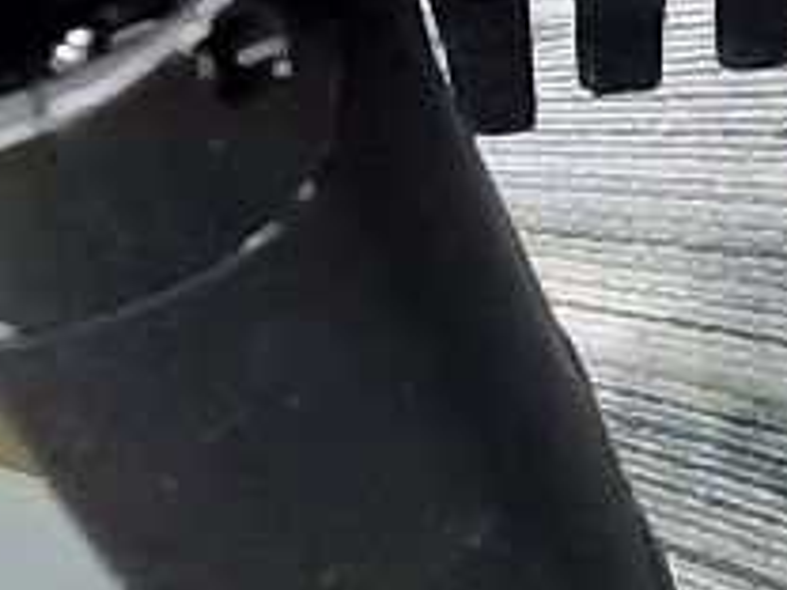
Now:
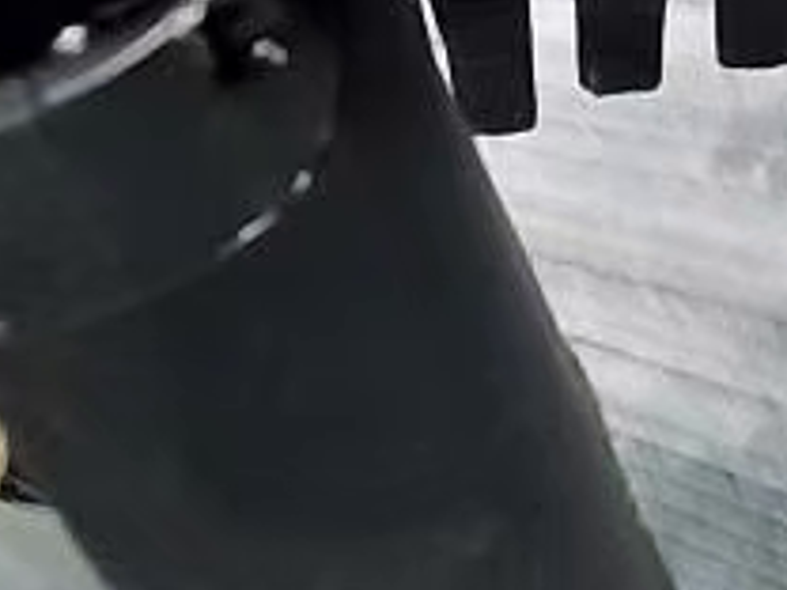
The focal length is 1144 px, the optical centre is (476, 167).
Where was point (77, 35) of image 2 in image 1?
on the gripper
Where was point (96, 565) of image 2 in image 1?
on the gripper
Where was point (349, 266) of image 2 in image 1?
on the gripper
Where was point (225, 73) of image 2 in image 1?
on the gripper
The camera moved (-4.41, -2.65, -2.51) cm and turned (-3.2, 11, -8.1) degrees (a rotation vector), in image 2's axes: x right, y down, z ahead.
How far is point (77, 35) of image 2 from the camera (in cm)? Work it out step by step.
Match in image 1: it moves with the camera, so can't triangulate
Depth by eye ≈ 5.6 cm
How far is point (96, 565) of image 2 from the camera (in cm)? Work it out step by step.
Match in image 1: it moves with the camera, so can't triangulate
Depth by eye ≈ 6.9 cm
